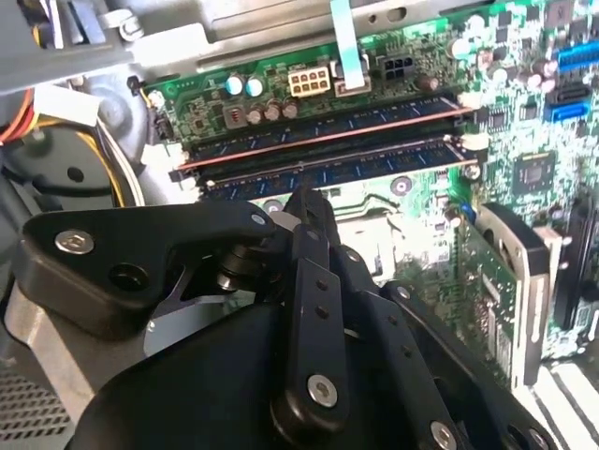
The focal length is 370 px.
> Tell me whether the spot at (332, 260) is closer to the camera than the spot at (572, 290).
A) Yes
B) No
A
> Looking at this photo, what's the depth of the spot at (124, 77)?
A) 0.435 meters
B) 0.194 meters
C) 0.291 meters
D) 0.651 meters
B
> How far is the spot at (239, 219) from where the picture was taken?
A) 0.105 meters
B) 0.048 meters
A
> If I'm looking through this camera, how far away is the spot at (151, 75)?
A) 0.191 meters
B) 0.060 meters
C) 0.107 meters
A
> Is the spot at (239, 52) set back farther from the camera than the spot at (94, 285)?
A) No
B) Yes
B
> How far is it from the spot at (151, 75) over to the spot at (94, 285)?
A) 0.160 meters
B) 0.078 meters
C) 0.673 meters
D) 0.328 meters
A
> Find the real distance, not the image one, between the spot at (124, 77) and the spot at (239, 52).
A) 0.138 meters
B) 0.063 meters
B
